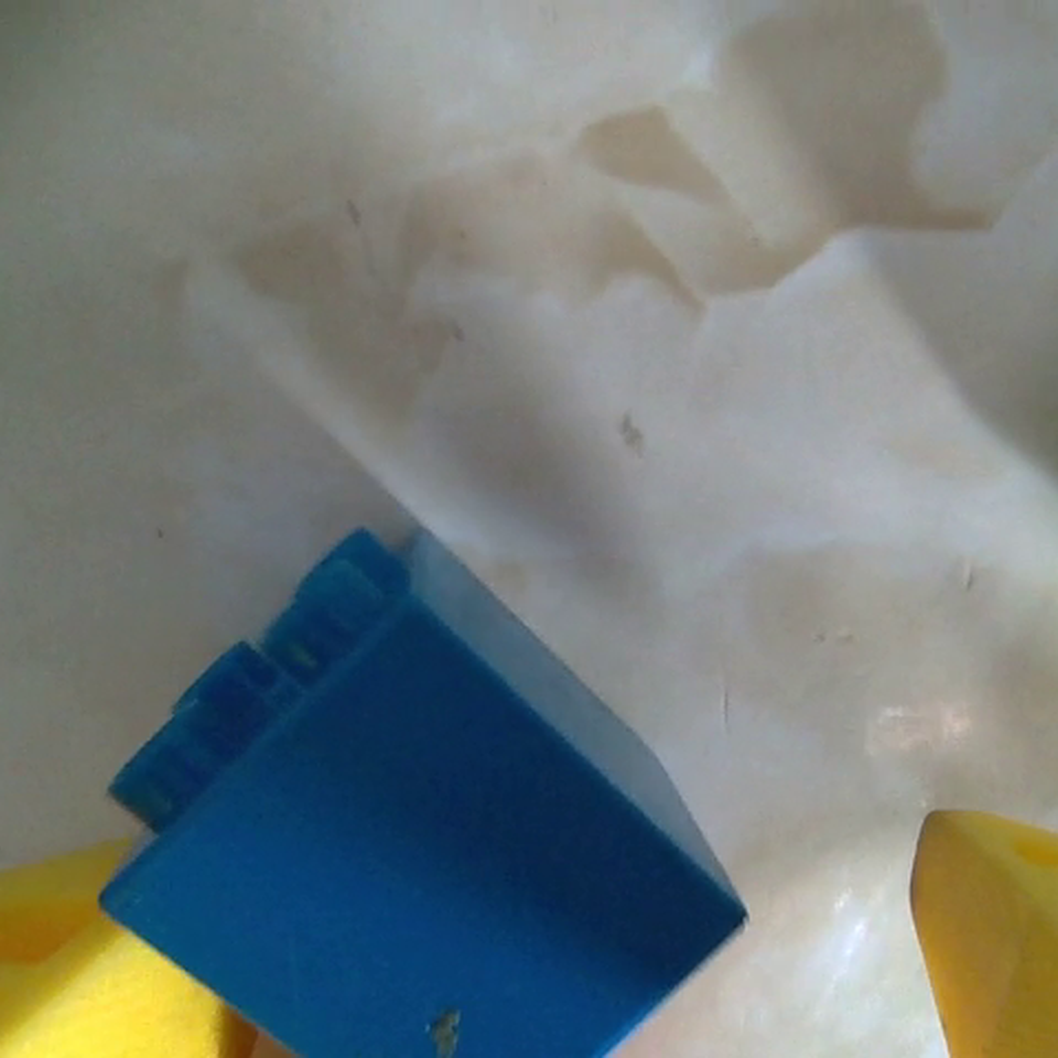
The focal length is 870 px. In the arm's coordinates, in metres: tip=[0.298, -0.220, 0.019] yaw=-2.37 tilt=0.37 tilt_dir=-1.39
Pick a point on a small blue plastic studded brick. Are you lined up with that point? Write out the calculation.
Small blue plastic studded brick: pixel (419, 849)
Going straight down, the gripper lands at: (601, 852)
Offset right in the image: about -0.019 m
Offset up in the image: about 0.015 m
Image right, in the arm's axes = (cos(yaw), sin(yaw)) = (cos(-2.37), sin(-2.37)) = (-0.717, -0.697)
Image up, in the arm's axes = (-sin(yaw), cos(yaw)) = (0.697, -0.717)
Move = offset right * image right + offset up * image up = -0.019 * (-0.717, -0.697) + 0.015 * (0.697, -0.717) = (0.024, 0.002) m
New position = tip + move = (0.298, -0.220) + (0.024, 0.002) = (0.322, -0.218) m
Length of the move = sqrt(0.024^2 + 0.002^2) = 0.024 m
Lined up (within 0.02 m)? 0.024 >= 0.02, so no
